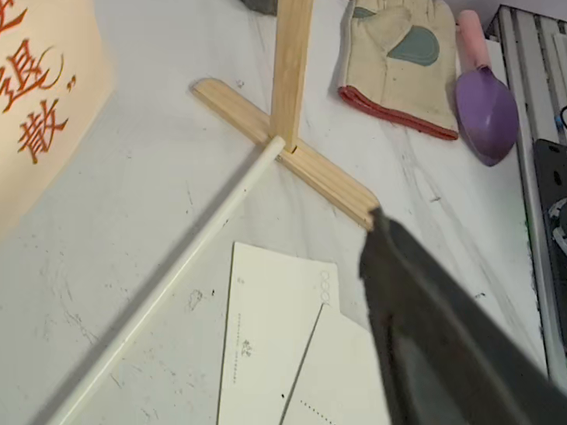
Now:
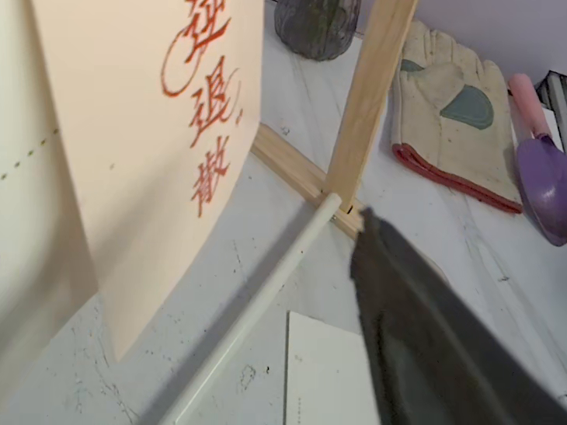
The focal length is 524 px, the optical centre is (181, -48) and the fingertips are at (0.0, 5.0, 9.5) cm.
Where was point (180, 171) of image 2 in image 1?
out of view
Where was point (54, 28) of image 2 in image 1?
out of view
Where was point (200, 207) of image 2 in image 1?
[33, 156]
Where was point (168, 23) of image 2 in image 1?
out of view
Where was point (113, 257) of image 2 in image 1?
out of view
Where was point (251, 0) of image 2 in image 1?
out of view
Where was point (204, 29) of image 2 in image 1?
out of view
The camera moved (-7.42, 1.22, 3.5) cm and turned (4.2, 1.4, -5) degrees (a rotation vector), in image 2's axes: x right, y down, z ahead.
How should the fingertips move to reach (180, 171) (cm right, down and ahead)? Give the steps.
In image 1: out of view, so can't triangulate
Estimated depth ≈ 14.2 cm
Right of the camera ≈ 0.0 cm
Down from the camera ≈ 5.6 cm
Offset = (right, down, depth) - fingertips = (0.0, 5.6, 14.2) - (0.0, 5.0, 9.5) = (0.0, 0.6, 4.7) cm
If I closed now, would that point be between the fingertips? no
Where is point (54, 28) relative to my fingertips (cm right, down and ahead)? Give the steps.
In image 1: out of view, so can't triangulate
Estimated depth ≈ 9.2 cm
Right of the camera = (x - centre x) × depth / focal length = (54 - 181) × 9.2 / 524 = -2.2 cm
Down from the camera = (y - centre y) × depth / focal length = (28 - (-48)) × 9.2 / 524 = 1.3 cm
Offset = (right, down, depth) - fingertips = (-2.2, 1.3, 9.2) - (0.0, 5.0, 9.5) = (-2.2, -3.7, -0.3) cm
If I closed now, would that point be between the fingertips? no
